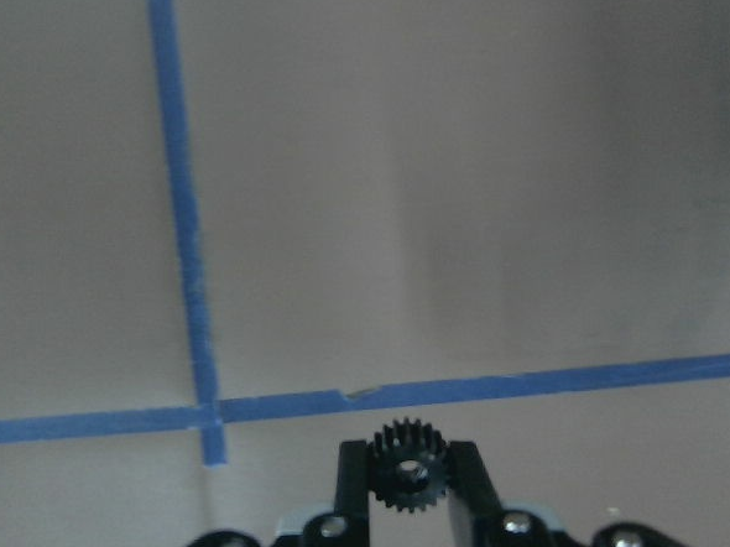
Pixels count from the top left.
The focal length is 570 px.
Prompt: How far does the point at <437, 168> lie from the point of view of this shot?
Response: About 21.3 cm from the camera.

Prompt: How far does the point at <542, 31> lie from the point of view of this shot?
Response: About 20.9 cm from the camera.

Prompt: How far does the point at <437, 317> lie from the point of view of this shot?
Response: About 21.8 cm from the camera.

Prompt: How far does the point at <394, 253> lie from the point of view of this shot?
Response: About 21.6 cm from the camera.

Prompt: How far does the point at <450, 358> lie from the point of view of this shot?
Response: About 22.0 cm from the camera.

Prompt: How far does the point at <225, 526> lie from the point of view of this shot?
Response: About 22.6 cm from the camera.

